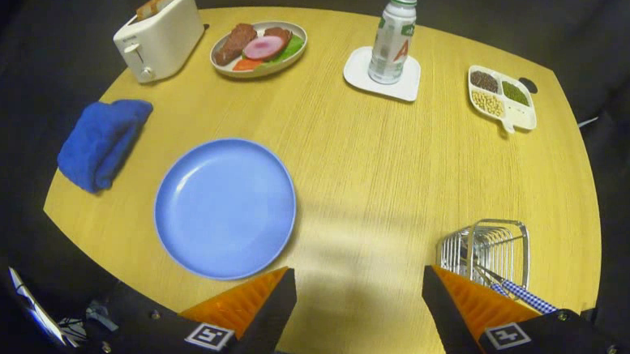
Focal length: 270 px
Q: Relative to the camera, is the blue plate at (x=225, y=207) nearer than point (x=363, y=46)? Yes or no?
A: yes
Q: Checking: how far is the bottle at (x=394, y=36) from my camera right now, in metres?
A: Its depth is about 0.33 metres.
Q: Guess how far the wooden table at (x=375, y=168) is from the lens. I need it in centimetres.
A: The depth is 36 centimetres.
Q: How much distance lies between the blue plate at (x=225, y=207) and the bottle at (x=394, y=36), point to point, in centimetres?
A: Straight line: 36 centimetres.
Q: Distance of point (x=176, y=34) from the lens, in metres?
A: 0.43 metres.
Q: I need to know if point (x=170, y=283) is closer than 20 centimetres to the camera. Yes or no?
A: no
